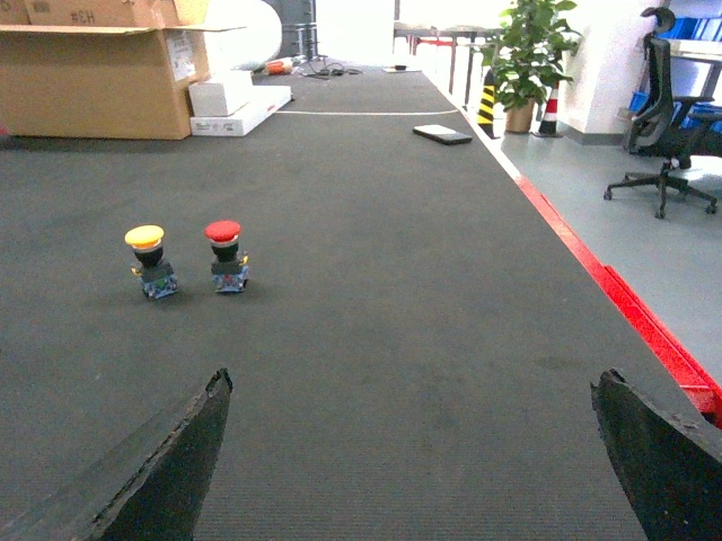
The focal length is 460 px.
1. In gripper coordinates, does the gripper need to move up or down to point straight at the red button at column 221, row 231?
down
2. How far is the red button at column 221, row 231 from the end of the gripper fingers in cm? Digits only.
43.2
